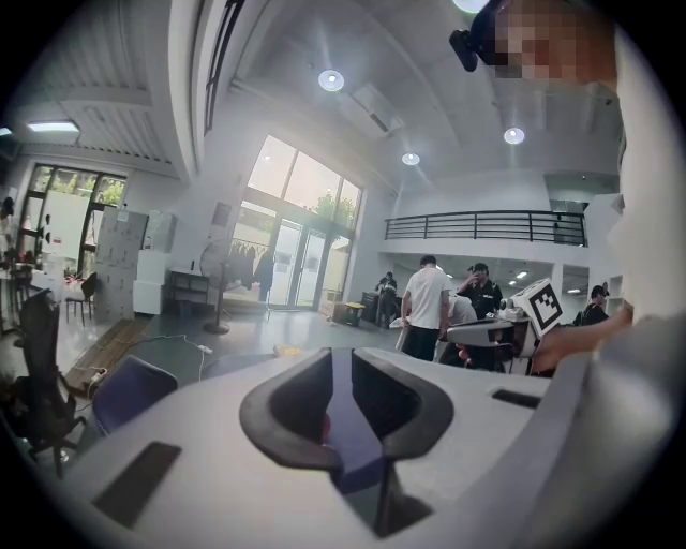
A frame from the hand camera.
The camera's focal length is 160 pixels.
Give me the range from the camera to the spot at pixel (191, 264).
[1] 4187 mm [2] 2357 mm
2

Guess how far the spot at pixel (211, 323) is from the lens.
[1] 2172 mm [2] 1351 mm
1

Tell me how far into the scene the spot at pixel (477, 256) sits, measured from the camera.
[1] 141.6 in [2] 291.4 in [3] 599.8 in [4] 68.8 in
1

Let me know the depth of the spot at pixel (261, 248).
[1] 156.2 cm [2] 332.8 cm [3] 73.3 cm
2

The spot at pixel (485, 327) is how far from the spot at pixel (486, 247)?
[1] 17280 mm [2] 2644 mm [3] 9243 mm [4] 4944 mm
4

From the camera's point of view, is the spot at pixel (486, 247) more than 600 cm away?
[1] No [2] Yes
1

